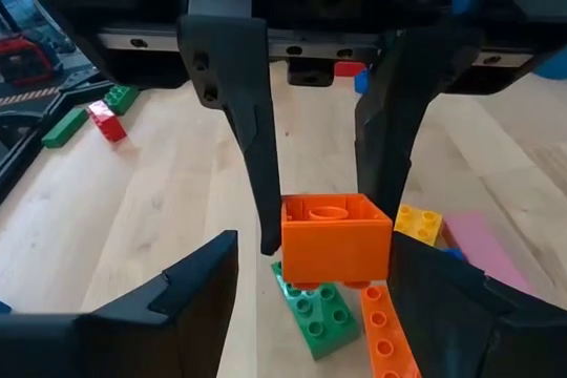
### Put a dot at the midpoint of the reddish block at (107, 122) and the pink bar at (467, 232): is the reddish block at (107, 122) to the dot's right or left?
left

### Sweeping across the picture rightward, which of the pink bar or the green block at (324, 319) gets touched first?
the green block

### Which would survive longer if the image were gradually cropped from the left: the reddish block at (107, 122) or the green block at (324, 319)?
the green block

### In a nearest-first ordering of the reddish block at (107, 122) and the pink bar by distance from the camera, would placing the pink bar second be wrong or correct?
wrong

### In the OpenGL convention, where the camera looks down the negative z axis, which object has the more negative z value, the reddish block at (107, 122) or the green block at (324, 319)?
the reddish block

